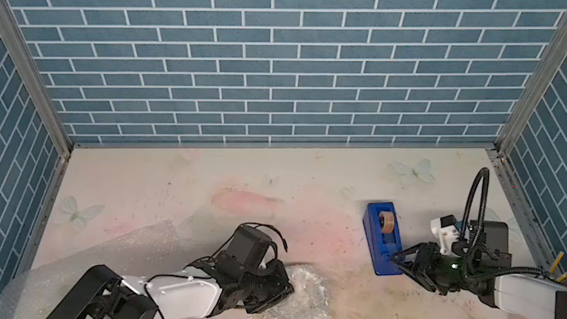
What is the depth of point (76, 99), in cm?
115.8
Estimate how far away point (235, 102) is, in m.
1.17
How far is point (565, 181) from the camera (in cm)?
102.8
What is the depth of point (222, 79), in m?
1.11
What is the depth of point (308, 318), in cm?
85.8
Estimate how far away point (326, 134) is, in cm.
124.9
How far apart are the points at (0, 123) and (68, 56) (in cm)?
21.1
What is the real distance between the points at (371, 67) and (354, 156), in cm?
24.9
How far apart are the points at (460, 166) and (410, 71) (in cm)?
30.4
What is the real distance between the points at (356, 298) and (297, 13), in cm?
61.6
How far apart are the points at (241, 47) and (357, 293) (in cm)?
60.1
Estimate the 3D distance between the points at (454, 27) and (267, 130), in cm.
50.8
